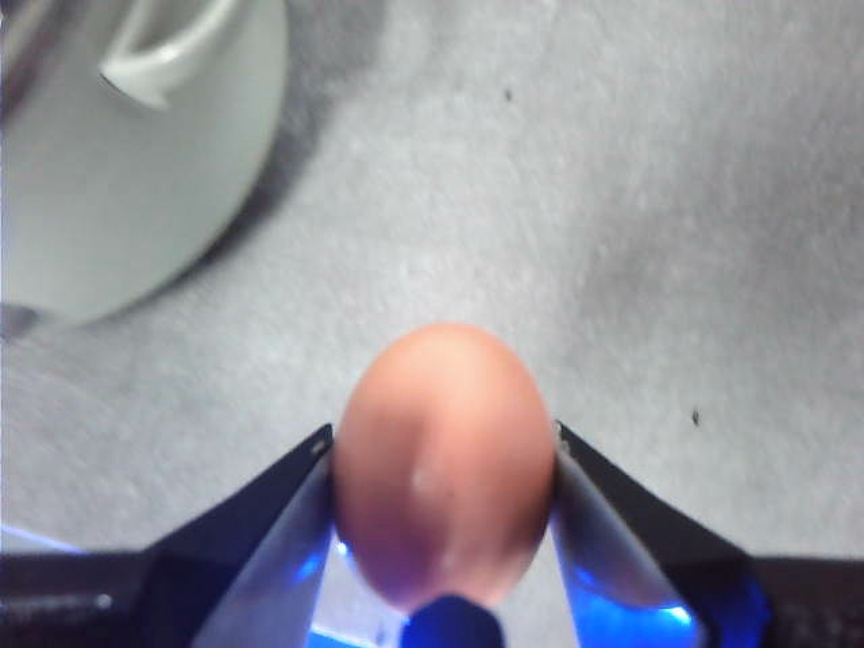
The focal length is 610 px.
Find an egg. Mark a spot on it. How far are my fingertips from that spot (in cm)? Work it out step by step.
Where the fingertips would meet: pixel (442, 439), depth: about 13.4 cm
Egg: pixel (446, 446), depth: about 9.8 cm
Ahead = object depth - fingertip depth = 9.8 - 13.4 = -3.6 cm
Right of the fingertips: about 0.1 cm
Down from the fingertips: about -0.6 cm
Straight-line distance = sqrt(ahead^2 + right^2 + down^2) = sqrt((-3.6)^2 + 0.1^2 + (-0.6)^2) = 3.7 cm
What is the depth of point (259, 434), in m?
0.28
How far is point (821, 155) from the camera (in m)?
0.26
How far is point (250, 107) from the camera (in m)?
0.24
